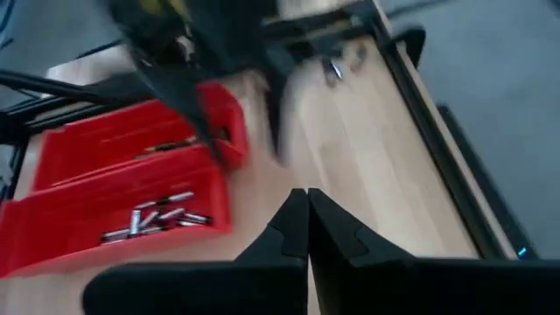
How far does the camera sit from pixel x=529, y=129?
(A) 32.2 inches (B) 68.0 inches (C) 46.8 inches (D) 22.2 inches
C
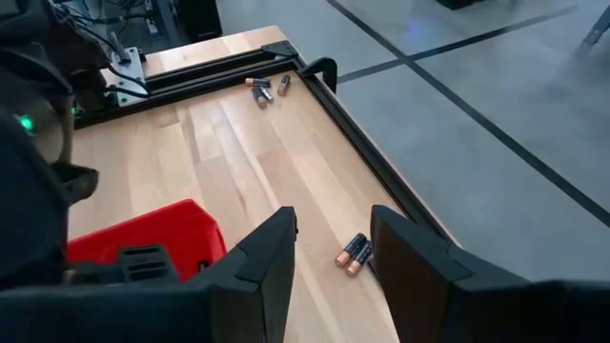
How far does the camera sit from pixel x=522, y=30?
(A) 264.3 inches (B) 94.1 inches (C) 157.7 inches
B
